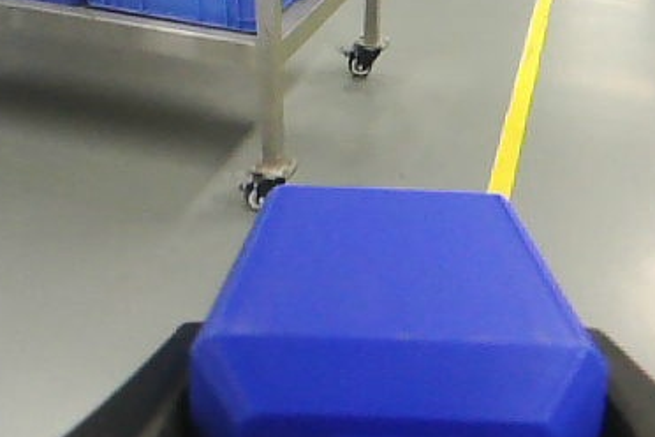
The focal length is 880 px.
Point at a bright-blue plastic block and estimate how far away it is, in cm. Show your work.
Location: (393, 355)
Edge pixels: (192, 405), (603, 405)
Span in pixels = 603 - 192 = 411 px
Physical span: about 4.5 cm
Depth = focal length * physical span / span in pixels = 880 * 4.5 / 411 = 9.6 cm
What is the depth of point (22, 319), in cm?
158.6
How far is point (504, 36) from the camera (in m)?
2.811
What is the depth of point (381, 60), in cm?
261.1
